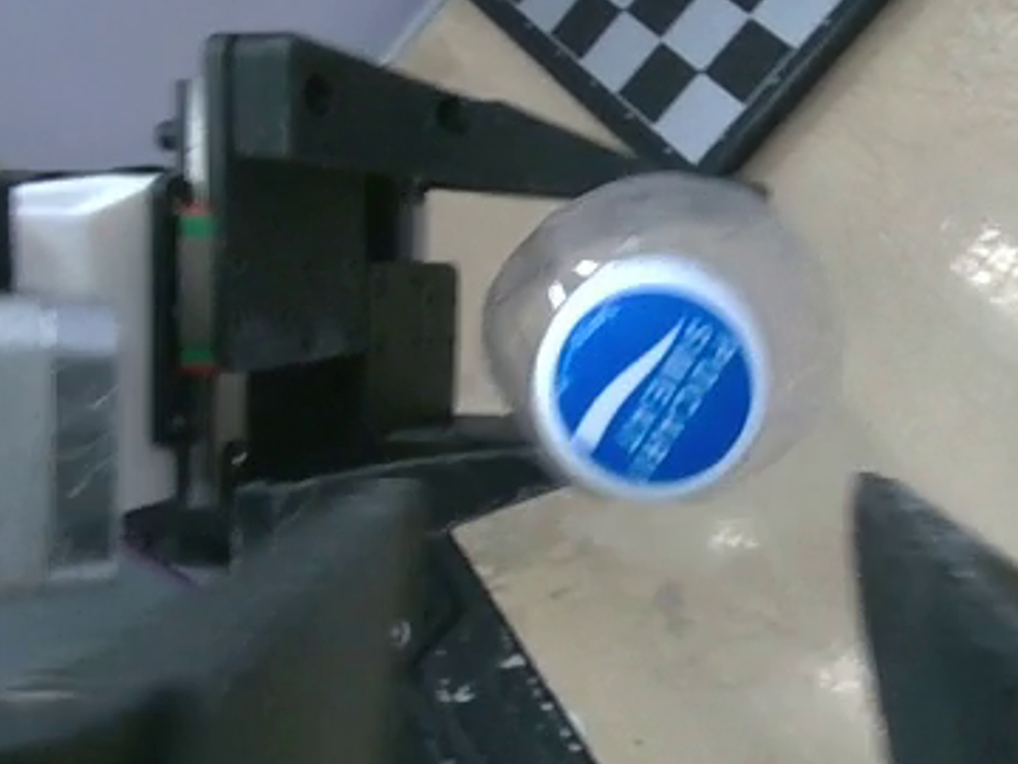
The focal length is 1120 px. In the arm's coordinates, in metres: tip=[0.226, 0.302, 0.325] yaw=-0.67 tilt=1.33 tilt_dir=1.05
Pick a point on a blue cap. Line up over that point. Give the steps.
Blue cap: at (651, 383)
Going straight down, the gripper lands at: (628, 501)
Gap right in the picture ≈ 0.014 m
Gap up in the picture ≈ 0.008 m
Picture right, in the arm's axes = (cos(yaw), sin(yaw)) = (cos(-0.67), sin(-0.67)) = (0.784, -0.621)
Picture up, in the arm's axes = (-sin(yaw), cos(yaw)) = (0.621, 0.784)
Move = gap right · picture right + gap up · picture up = 0.014 · (0.784, -0.621) + 0.008 · (0.621, 0.784) = (0.016, -0.002) m
Target = tip + move = (0.226, 0.302) + (0.016, -0.002) = (0.242, 0.300) m
Distance to move = √(0.016² + (-0.002)²) = 0.016 m
Already lined up (within 0.02 m)? 0.016 < 0.02, so yes
